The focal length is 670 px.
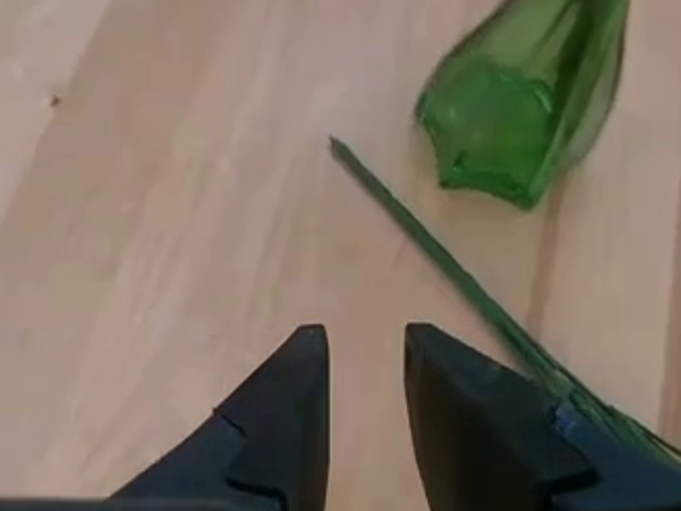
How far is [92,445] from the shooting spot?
21.1 cm

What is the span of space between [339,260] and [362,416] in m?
0.054

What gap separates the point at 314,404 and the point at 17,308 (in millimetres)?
181

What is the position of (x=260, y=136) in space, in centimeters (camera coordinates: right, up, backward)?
(-3.1, 4.6, -25.5)

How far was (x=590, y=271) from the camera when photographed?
9.66 inches

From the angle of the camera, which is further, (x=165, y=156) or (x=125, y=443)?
(x=165, y=156)

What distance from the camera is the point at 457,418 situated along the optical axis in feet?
0.262

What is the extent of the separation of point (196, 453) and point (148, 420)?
16.3 cm

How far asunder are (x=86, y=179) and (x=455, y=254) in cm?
13.8

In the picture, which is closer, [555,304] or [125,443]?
[125,443]

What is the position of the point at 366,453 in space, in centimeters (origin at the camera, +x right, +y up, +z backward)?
(0.8, -6.4, -21.8)

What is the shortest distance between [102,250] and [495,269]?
13.9 centimetres

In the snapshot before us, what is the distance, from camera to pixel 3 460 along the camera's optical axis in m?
0.208

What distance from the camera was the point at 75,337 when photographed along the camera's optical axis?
0.731 ft

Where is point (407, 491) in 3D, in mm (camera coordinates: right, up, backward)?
(21, -74, -215)

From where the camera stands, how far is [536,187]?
0.804ft

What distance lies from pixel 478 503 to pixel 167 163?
20.1 centimetres

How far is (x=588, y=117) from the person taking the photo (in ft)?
0.746

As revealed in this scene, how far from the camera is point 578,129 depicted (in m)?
0.230

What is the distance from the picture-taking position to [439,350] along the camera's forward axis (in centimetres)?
9.4

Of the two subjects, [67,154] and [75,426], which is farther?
[67,154]
